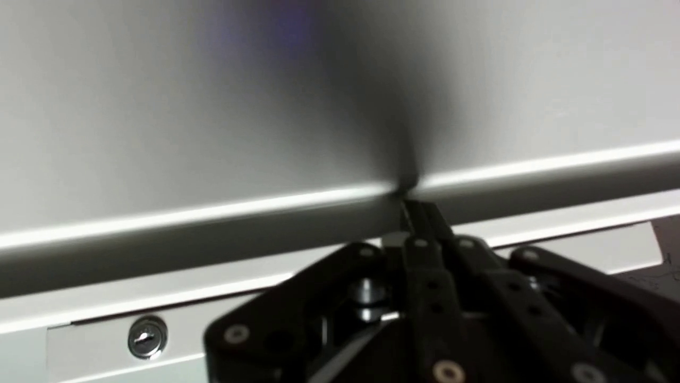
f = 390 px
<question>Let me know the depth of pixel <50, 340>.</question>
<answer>From the lens, pixel <50, 340> is about 7.8 inches away.</answer>
